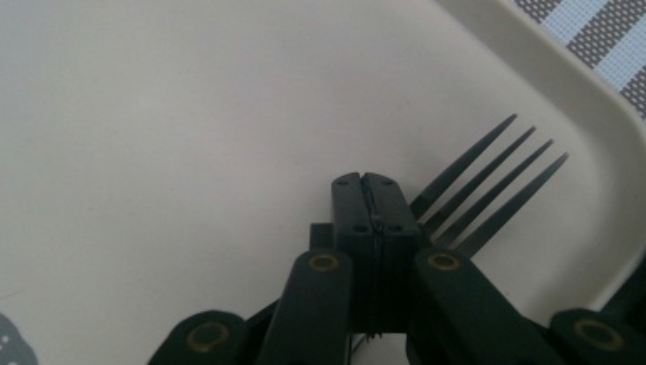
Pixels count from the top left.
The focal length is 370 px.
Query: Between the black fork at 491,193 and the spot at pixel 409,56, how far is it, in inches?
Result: 2.0 in
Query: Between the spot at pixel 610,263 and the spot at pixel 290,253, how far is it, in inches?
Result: 3.6 in
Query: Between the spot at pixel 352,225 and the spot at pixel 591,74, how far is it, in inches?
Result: 3.4 in
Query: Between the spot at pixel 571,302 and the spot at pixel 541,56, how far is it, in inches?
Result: 2.9 in
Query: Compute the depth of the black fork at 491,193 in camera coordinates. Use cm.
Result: I'd estimate 11.3 cm.
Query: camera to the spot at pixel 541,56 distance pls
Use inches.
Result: Approximately 4.2 in.
